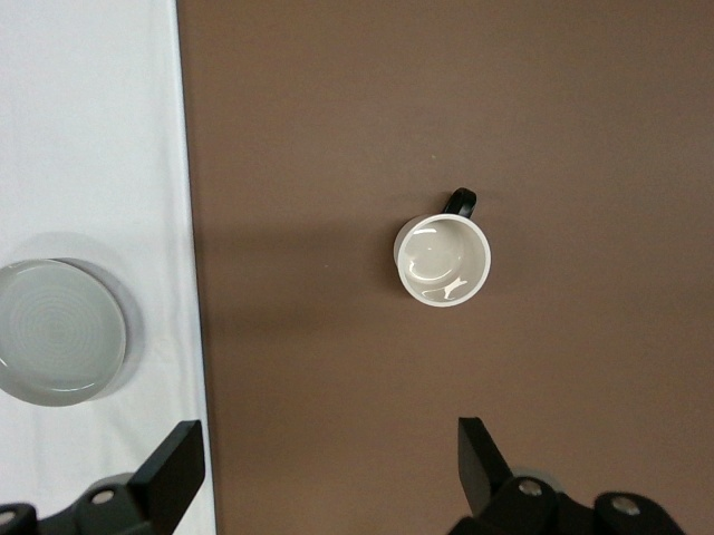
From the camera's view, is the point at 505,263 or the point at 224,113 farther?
the point at 505,263

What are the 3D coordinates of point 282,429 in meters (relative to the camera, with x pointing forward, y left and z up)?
(0.557, 0.100, -0.208)

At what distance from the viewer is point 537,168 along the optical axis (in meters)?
0.506

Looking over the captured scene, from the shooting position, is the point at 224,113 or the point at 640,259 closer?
the point at 224,113

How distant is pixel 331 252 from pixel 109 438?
0.377 meters

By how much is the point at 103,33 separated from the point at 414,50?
0.344m

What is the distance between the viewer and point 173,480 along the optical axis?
12.4 cm

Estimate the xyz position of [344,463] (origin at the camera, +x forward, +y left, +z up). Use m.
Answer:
(0.567, 0.021, -0.256)

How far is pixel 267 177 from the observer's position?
0.502 m

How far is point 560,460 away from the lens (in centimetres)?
57.1

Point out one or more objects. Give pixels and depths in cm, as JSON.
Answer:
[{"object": "gray plate", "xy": [59, 330], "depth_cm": 52.4}, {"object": "white mug", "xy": [443, 260], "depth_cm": 52.0}]

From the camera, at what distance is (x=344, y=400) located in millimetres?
552

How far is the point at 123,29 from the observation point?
469 mm

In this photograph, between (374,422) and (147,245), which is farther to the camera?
(374,422)

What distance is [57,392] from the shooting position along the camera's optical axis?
0.533 metres

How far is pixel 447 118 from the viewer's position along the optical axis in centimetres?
49.5

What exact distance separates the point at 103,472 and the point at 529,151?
673 mm

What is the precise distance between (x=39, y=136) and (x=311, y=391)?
17.19 inches
